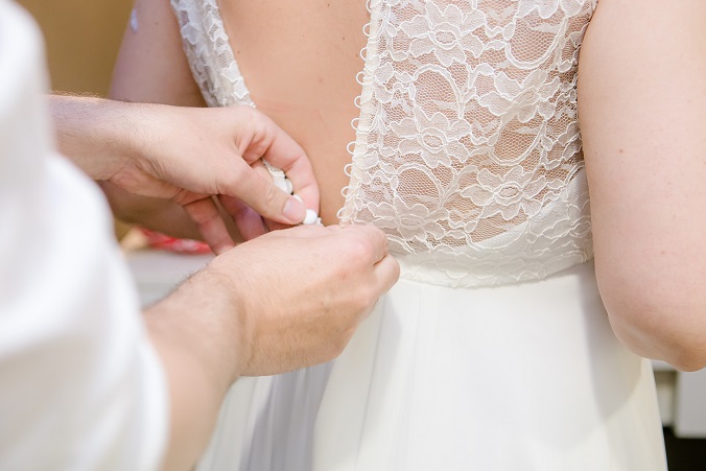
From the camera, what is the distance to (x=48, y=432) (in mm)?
321

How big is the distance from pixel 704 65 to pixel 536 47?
131mm

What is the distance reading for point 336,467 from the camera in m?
0.95

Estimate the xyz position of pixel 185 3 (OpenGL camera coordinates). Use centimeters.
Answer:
(-18, 24, -92)

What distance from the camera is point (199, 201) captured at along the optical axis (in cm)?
94

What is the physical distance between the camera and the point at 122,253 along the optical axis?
2107 mm

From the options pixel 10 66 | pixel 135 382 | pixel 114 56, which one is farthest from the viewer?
pixel 114 56

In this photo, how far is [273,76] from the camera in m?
0.87

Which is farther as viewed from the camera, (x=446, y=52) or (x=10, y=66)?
(x=446, y=52)

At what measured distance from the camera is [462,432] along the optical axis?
0.94m

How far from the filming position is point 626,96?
0.71 metres

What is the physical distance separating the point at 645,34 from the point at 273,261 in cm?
33

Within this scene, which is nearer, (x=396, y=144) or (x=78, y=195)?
(x=78, y=195)

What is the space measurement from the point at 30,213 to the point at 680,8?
55 cm

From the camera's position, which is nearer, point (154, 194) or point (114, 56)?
point (154, 194)

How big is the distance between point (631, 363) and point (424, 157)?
349 mm

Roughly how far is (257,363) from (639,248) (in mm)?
337

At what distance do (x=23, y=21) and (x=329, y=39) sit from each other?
52 centimetres

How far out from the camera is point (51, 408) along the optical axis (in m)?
0.32

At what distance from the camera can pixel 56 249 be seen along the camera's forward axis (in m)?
0.32

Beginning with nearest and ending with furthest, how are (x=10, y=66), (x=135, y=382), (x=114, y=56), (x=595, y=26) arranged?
(x=10, y=66) < (x=135, y=382) < (x=595, y=26) < (x=114, y=56)

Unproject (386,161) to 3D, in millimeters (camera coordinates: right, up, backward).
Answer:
(32, 71, -849)

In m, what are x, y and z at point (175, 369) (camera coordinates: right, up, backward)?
(-0.08, -0.06, -0.42)
